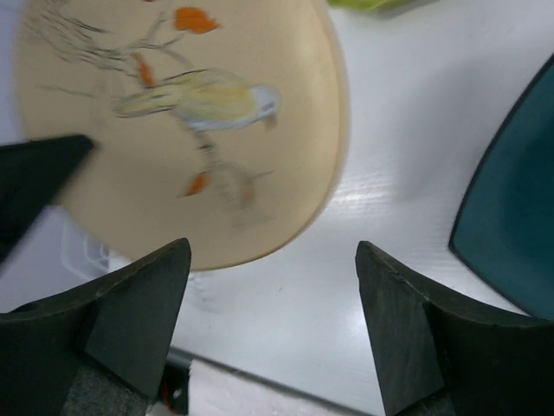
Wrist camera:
Q: What lateral offset separates the dark teal plate at 503,234 from the gripper's fingertips?
(1) right 15.6 centimeters
(2) left 15.6 centimeters
A: 1
Q: Along the gripper's pointing direction, would the dark teal plate at 503,234 lie beyond a 10 centimeters advance?
(1) No
(2) Yes
A: 1
